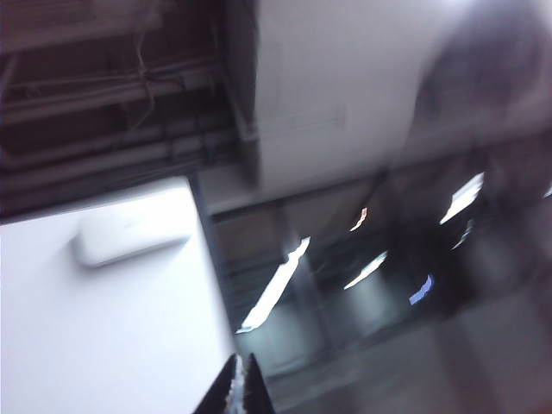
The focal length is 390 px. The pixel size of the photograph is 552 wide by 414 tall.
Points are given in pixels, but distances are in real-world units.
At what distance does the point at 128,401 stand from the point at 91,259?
0.519ft

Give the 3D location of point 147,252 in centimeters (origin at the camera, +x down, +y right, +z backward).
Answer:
(5.7, -16.2, -48.0)

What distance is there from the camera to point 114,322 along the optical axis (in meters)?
0.443

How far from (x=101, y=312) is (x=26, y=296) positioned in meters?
0.082

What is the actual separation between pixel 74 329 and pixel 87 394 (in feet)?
0.227

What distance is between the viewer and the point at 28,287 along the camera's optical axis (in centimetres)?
43.9

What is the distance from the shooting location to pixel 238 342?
460mm

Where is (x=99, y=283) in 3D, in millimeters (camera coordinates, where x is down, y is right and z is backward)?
(90, -210, -457)

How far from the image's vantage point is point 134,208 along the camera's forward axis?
48.4 centimetres

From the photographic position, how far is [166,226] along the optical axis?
48.1 cm

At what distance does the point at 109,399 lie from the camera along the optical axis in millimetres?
409

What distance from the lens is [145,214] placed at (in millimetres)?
483

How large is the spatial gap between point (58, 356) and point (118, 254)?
0.394 feet

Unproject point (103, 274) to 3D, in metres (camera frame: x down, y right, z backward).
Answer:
(0.081, -0.208, -0.462)

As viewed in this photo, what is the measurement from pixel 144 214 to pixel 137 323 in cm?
12.9

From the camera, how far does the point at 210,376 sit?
439mm

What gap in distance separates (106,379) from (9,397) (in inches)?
3.61

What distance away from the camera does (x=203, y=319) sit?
0.463 meters
